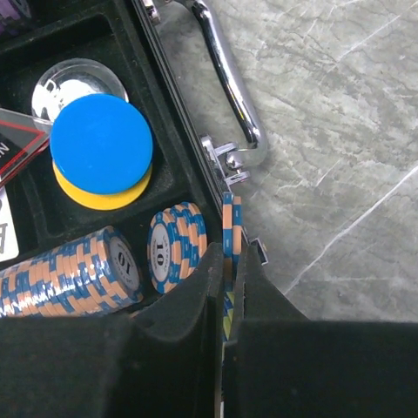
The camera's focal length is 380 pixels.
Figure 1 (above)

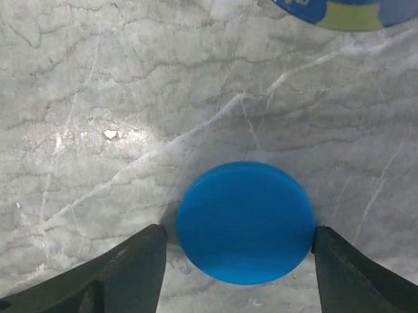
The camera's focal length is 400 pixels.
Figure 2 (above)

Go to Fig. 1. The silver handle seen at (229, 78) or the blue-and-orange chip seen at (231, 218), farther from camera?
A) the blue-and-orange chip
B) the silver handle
B

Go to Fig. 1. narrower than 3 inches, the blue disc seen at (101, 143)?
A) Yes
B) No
A

